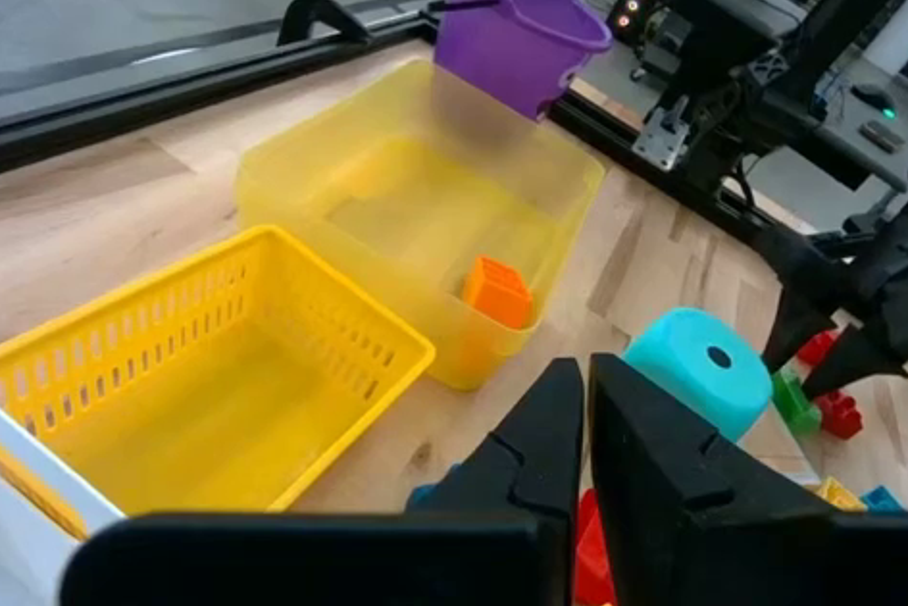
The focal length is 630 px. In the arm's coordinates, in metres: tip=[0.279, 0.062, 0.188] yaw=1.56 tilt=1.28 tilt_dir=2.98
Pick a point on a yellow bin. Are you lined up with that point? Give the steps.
Yellow bin: pixel (416, 181)
Spot straight below the gripper: below the picture
Offset right in the picture ≈ -0.016 m
Offset up in the picture ≈ 0.373 m
Picture right, in the arm's axes = (cos(yaw), sin(yaw)) = (cos(1.56), sin(1.56)) = (0.011, 1.000)
Picture up, in the arm's axes = (-sin(yaw), cos(yaw)) = (-1.000, 0.011)
Move = offset right × picture right + offset up × picture up = -0.016 × (0.011, 1.000) + 0.373 × (-1.000, 0.011) = (-0.373, -0.012) m
New position = tip + move = (0.279, 0.062) + (-0.373, -0.012) = (-0.094, 0.050) m
Length of the move = √((-0.373)² + (-0.012)²) = 0.373 m
Lined up (within 0.02 m)? 0.373 ≥ 0.02, so no
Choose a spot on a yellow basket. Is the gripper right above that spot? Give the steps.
Yellow basket: pixel (202, 387)
Spot straight below the gripper: below the picture
Offset right in the picture ≈ -0.090 m
Offset up in the picture ≈ 0.128 m
Picture right, in the arm's axes = (cos(yaw), sin(yaw)) = (cos(1.56), sin(1.56)) = (0.011, 1.000)
Picture up, in the arm's axes = (-sin(yaw), cos(yaw)) = (-1.000, 0.011)
Move = offset right × picture right + offset up × picture up = -0.090 × (0.011, 1.000) + 0.128 × (-1.000, 0.011) = (-0.129, -0.089) m
New position = tip + move = (0.279, 0.062) + (-0.129, -0.089) = (0.150, -0.027) m
Length of the move = √((-0.129)² + (-0.089)²) = 0.157 m
Lined up (within 0.02 m)? 0.157 ≥ 0.02, so no
